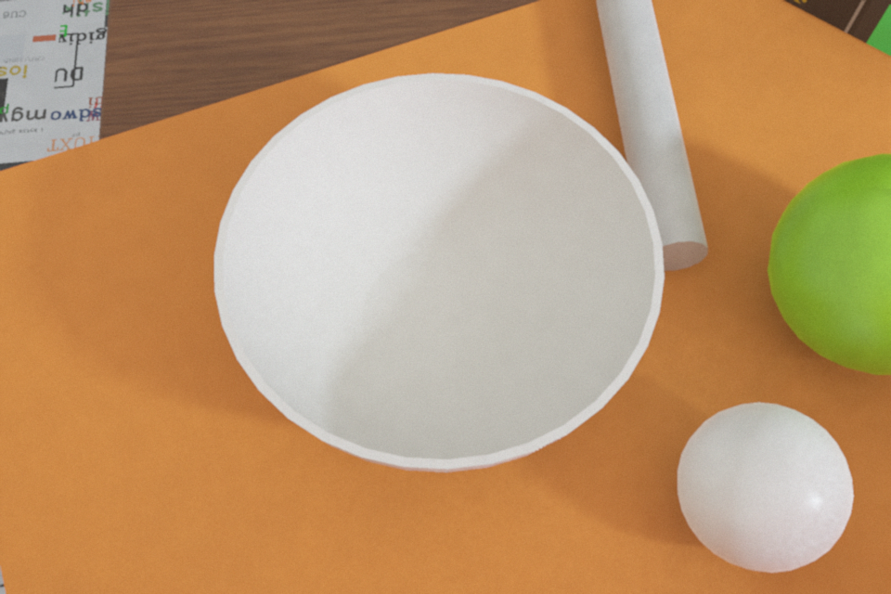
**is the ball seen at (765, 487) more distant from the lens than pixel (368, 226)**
no

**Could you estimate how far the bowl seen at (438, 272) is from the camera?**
37.4 centimetres

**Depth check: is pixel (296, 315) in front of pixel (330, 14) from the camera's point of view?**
yes

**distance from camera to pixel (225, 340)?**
36.4 centimetres

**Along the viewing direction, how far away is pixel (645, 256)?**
32.2 centimetres

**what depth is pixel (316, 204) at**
36.1 centimetres

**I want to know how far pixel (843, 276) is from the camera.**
30.9 centimetres

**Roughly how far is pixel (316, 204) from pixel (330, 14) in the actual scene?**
13.1 centimetres

